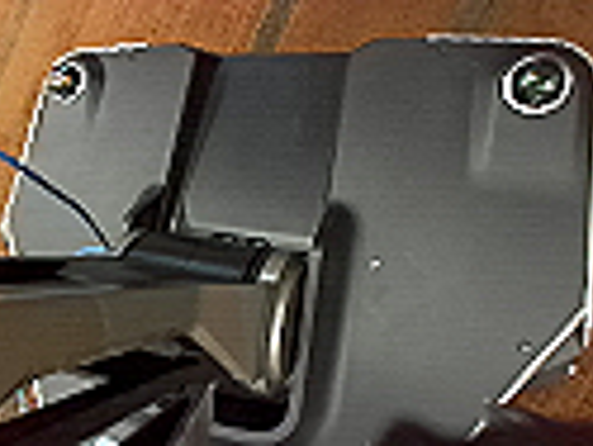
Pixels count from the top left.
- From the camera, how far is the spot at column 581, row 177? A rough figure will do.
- 15 inches
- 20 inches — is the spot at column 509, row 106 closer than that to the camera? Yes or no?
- Yes
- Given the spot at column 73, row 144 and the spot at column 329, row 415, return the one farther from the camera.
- The spot at column 73, row 144
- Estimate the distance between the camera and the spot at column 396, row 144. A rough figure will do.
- 16 inches
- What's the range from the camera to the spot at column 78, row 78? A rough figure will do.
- 21 inches
